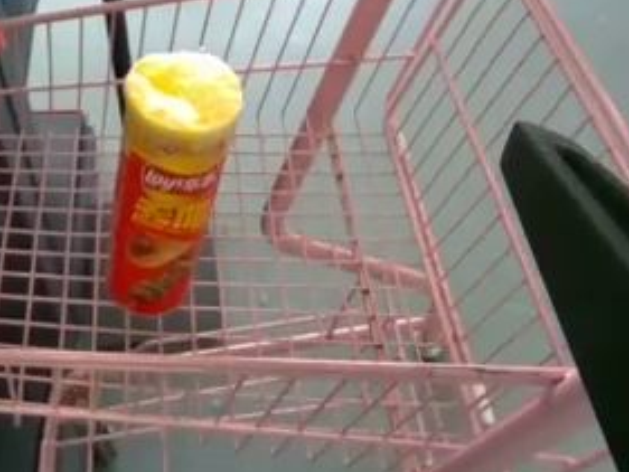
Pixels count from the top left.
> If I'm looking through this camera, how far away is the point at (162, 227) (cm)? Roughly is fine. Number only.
47
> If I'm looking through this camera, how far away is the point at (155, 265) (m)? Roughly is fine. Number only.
0.51
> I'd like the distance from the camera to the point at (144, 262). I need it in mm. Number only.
505
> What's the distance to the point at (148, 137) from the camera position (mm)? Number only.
406
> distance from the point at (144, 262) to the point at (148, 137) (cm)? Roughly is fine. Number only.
13
